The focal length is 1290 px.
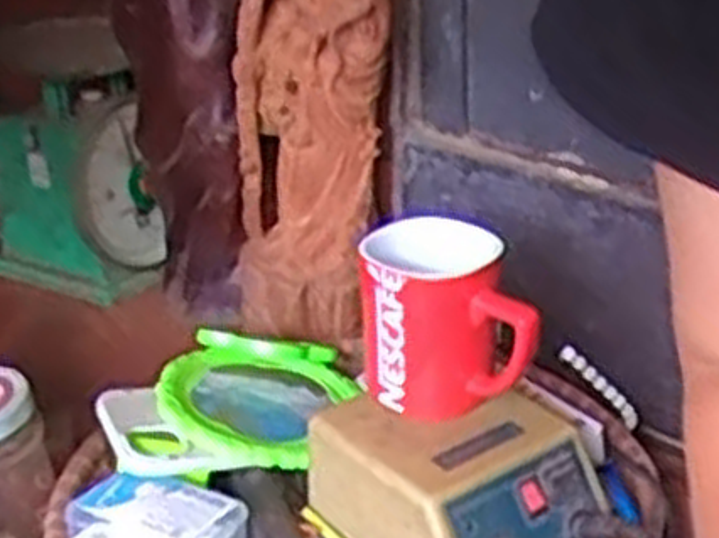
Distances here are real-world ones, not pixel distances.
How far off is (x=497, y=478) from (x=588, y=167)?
0.799 ft

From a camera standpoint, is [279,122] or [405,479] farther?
[279,122]

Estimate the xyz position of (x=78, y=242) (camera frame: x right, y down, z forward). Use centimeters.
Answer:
(-22.4, -2.2, 103.9)

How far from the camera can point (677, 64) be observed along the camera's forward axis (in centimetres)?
28.5

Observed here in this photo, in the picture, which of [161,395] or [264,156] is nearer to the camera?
[161,395]

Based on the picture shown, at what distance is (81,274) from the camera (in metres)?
1.045

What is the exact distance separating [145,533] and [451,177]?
330mm

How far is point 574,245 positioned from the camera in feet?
2.675

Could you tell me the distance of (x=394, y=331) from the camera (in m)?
0.695

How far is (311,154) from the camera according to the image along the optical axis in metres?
0.852

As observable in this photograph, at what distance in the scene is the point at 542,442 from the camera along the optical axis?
2.271 feet

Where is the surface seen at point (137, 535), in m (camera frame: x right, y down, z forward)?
(-0.116, 0.140, 0.686)

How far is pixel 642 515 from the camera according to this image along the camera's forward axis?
0.725 metres

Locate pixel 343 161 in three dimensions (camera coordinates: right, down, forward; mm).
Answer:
(-10, -71, 850)

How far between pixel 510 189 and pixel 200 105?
0.728ft

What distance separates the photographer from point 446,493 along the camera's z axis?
25.89 inches

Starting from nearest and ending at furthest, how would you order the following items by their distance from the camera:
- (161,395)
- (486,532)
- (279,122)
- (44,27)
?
(486,532)
(161,395)
(279,122)
(44,27)

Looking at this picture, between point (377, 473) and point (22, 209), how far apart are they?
0.471 metres

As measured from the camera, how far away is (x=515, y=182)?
33.23 inches

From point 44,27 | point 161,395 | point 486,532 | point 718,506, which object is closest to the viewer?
point 718,506

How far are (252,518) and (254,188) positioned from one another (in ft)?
0.892

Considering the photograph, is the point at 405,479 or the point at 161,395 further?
the point at 161,395

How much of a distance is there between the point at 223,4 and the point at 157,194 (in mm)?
179
